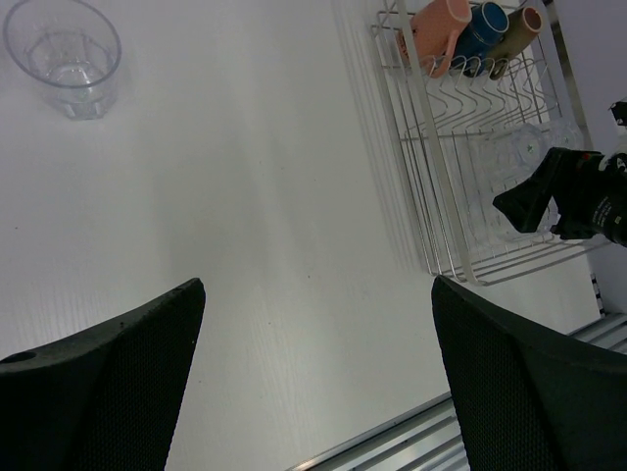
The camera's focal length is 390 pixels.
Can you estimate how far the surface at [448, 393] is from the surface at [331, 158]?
36.6 cm.
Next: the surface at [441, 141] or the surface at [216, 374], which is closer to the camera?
The surface at [216, 374].
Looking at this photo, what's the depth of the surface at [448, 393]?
53.9 cm.
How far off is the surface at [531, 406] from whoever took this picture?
7.8 cm.
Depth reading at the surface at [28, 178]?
36.8 cm.
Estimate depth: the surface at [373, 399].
48.9 cm.
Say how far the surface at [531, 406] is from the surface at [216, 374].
38.7 cm.
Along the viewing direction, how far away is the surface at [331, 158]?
51.1 cm.
